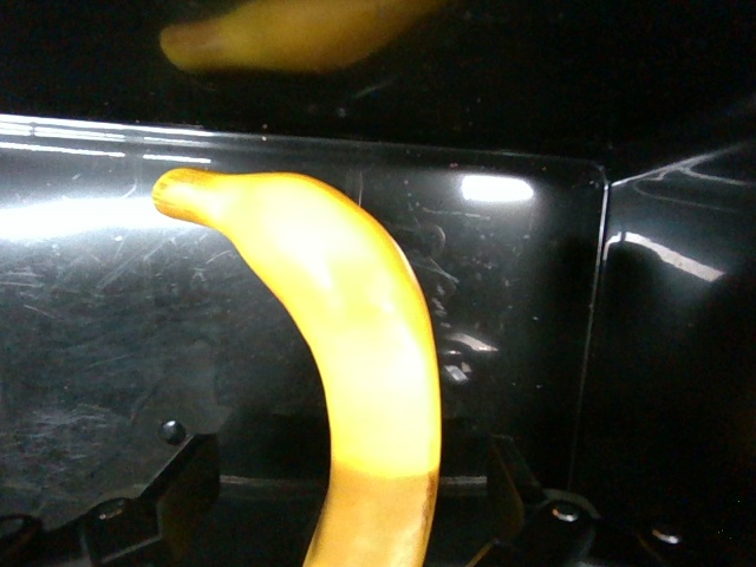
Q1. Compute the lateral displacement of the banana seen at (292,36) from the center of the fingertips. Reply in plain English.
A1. About 0.3 inches to the left, I think.

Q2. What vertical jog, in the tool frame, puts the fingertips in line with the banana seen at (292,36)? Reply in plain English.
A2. Target offset 4.7 inches up.

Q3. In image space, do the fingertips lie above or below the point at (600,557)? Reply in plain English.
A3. In the picture, the fingertips are above the point at (600,557).

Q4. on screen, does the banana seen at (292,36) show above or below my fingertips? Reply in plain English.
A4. The banana seen at (292,36) appears above the fingertips in the camera image.

